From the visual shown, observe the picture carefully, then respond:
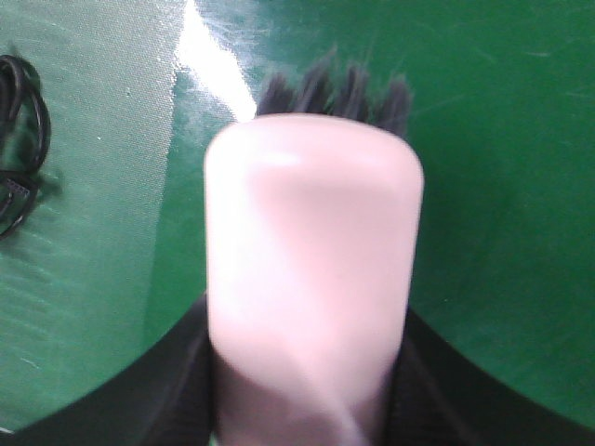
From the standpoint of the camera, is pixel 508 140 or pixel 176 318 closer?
pixel 508 140

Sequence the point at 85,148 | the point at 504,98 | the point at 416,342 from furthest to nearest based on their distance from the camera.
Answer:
the point at 85,148
the point at 504,98
the point at 416,342

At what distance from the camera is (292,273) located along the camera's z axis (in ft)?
0.28

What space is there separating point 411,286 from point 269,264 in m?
0.17

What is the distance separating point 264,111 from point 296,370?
4.65 inches

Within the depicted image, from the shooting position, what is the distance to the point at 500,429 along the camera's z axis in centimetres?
6.1

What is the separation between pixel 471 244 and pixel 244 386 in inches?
6.92

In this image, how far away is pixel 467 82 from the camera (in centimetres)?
22.0

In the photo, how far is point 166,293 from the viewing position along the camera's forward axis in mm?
264

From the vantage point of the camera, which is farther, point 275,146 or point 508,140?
point 508,140

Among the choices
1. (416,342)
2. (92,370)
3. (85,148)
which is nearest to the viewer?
(416,342)

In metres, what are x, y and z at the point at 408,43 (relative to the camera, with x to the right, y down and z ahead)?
(0.053, -0.079, 0.219)

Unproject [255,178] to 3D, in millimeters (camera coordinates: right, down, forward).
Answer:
(-7, -5, 83)

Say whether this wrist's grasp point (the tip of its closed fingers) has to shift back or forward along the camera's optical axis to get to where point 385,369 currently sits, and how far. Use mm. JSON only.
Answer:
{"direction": "back", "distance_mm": 25}

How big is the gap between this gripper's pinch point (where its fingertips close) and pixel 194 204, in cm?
14.5

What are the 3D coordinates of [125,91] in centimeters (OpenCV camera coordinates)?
(-9.0, -6.1, 24.1)

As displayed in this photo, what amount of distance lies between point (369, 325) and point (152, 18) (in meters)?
0.20

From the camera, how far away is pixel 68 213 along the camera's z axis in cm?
26.1

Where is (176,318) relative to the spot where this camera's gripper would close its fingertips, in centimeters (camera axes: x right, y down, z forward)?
(-7.0, 3.4, 14.7)

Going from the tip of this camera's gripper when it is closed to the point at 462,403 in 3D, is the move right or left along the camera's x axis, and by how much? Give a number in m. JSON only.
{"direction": "right", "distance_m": 0.024}

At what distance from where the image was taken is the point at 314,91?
0.462ft

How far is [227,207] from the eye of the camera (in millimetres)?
87

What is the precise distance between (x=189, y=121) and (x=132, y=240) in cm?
7.6

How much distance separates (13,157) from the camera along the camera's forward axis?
25.6 centimetres

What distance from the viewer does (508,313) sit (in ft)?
0.80

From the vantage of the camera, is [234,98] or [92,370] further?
[92,370]

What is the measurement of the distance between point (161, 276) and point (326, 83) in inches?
6.61
